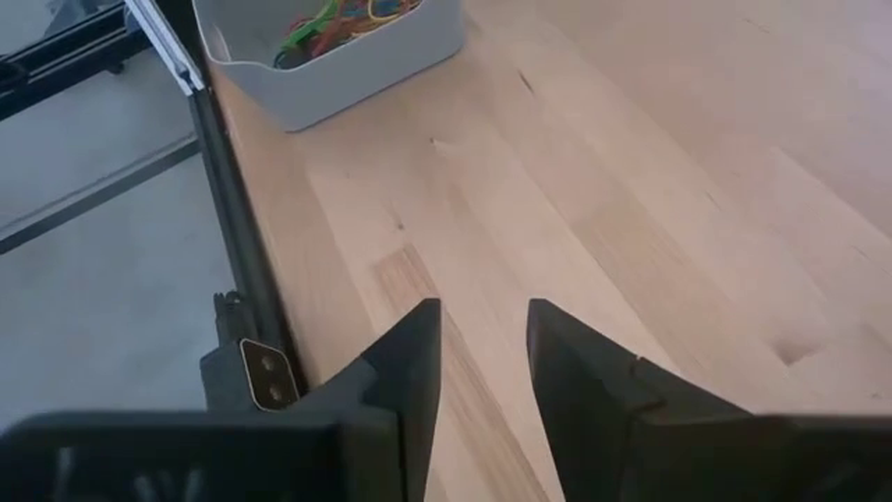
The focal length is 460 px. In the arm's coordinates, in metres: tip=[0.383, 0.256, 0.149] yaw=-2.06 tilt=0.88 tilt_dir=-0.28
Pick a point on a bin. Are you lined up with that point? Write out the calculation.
Bin: pixel (335, 56)
Where the gripper would land if lowered vertically: (537, 420)
Offset right in the image ≈ -0.118 m
Offset up in the image ≈ 0.243 m
Image right, in the arm's axes = (cos(yaw), sin(yaw)) = (cos(-2.06), sin(-2.06)) = (-0.470, -0.883)
Image up, in the arm's axes = (-sin(yaw), cos(yaw)) = (0.883, -0.470)
Move = offset right × image right + offset up × image up = -0.118 × (-0.470, -0.883) + 0.243 × (0.883, -0.470) = (0.270, -0.010) m
New position = tip + move = (0.383, 0.256) + (0.270, -0.010) = (0.653, 0.246) m
Length of the move = √(0.270² + (-0.010)²) = 0.270 m
Lined up (within 0.02 m)? 0.270 ≥ 0.02, so no
